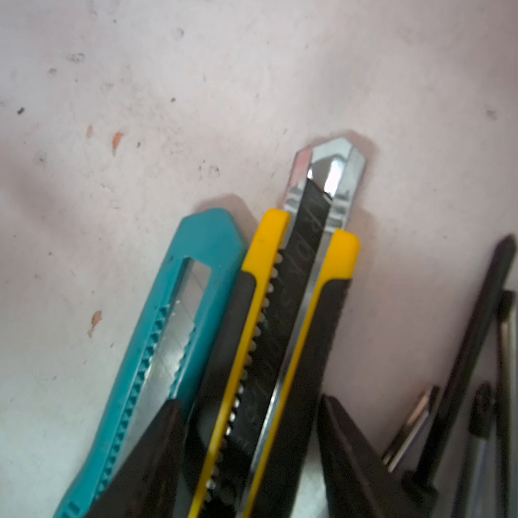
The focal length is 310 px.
Q: If the teal utility knife at (202, 234) and the yellow-black utility knife at (340, 254) are sorted by x with reverse=False, which ends up last, the yellow-black utility knife at (340, 254) or the teal utility knife at (202, 234)?
A: the yellow-black utility knife
Q: To make the teal utility knife at (202, 234) bump the yellow-black utility knife at (340, 254) by a sideways shove, should the shove go leftward or rightward, as the camera sees it?
A: rightward
